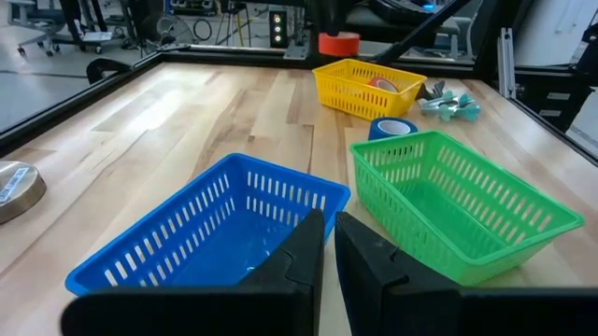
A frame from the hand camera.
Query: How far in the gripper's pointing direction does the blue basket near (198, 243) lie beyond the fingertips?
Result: The blue basket near (198, 243) is 11.8 centimetres ahead.
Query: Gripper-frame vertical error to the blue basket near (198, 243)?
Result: Move the gripper 8.6 centimetres down.
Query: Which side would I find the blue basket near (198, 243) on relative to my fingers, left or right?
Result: I'd say left.
